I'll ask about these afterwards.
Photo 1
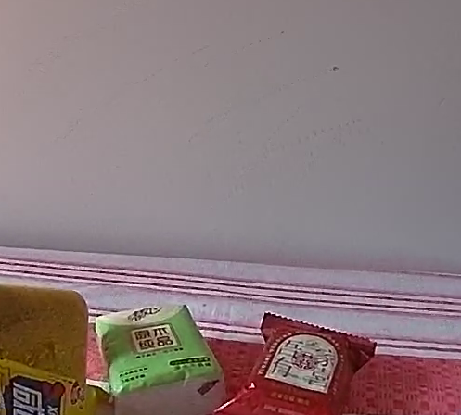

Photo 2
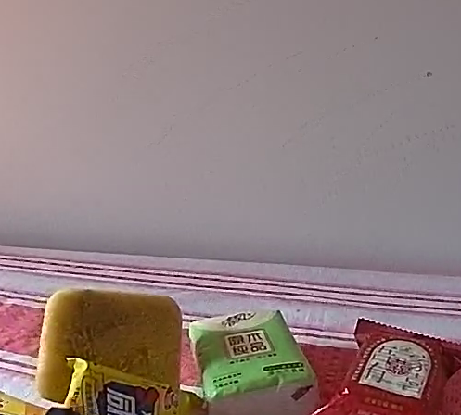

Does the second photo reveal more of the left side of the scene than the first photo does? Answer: Yes.
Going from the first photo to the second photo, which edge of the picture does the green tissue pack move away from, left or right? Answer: Left.
